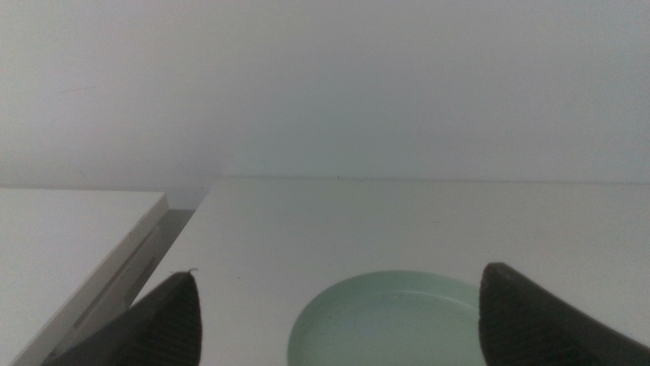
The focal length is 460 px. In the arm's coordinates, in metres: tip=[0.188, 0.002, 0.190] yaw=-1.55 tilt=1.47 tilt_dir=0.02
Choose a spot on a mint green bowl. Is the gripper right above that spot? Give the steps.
Mint green bowl: pixel (386, 320)
Spot straight below the gripper: below the picture
Error right in the picture ~ 0.053 m
Error up in the picture ~ 0.199 m
Picture right, in the arm's axes = (cos(yaw), sin(yaw)) = (cos(-1.55), sin(-1.55)) = (0.021, -1.000)
Picture up, in the arm's axes = (-sin(yaw), cos(yaw)) = (1.000, 0.021)
Move = error right * picture right + error up * picture up = 0.053 * (0.021, -1.000) + 0.199 * (1.000, 0.021) = (0.200, -0.049) m
New position = tip + move = (0.188, 0.002) + (0.200, -0.049) = (0.388, -0.047) m
Distance to move = sqrt(0.200**2 + (-0.049)**2) = 0.206 m
Lined up (within 0.02 m)? 0.206 >= 0.02, so no
